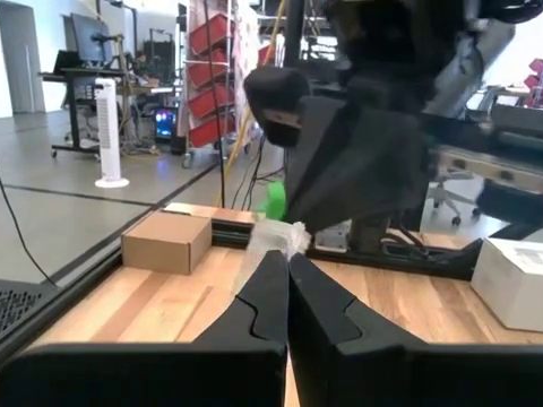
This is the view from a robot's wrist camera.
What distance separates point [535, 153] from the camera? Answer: 16.1 cm
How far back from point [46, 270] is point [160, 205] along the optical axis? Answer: 104.1 cm
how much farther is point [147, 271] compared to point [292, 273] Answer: 43.3 cm
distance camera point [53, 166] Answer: 365.7 cm
